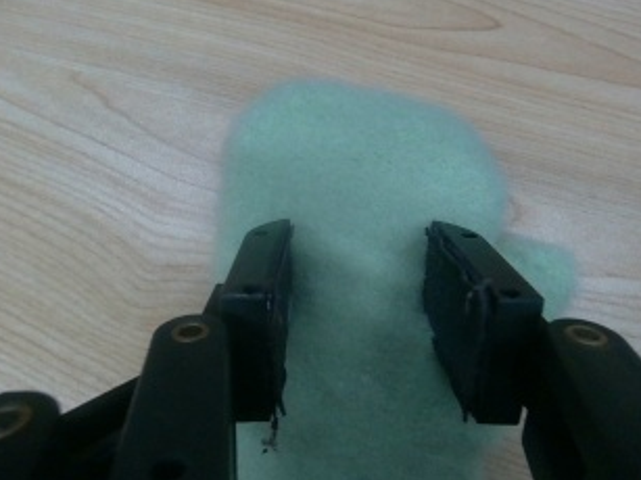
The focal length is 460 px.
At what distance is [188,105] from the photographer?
13.6 centimetres

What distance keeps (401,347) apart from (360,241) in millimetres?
24

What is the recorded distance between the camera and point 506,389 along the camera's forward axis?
70 millimetres

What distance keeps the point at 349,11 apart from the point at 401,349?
11.3 centimetres

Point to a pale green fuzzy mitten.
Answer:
(353,168)

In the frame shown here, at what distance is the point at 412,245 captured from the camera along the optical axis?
96mm

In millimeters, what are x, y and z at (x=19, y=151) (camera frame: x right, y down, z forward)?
(-88, -26, 130)

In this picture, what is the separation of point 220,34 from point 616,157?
0.411ft

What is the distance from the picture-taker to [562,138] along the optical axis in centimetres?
13.3

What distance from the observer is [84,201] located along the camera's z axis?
0.13m

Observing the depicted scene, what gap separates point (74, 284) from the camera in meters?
0.12

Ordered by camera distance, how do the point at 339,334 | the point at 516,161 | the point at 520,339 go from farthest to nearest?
the point at 516,161 > the point at 339,334 > the point at 520,339

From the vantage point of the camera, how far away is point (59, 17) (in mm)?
146

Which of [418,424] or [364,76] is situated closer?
[418,424]

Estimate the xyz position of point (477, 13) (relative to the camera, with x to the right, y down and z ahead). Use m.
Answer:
(0.051, -0.074, 0.147)

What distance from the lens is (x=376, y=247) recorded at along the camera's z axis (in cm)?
9.7

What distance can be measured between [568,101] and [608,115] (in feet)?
0.04

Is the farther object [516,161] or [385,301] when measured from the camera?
[516,161]
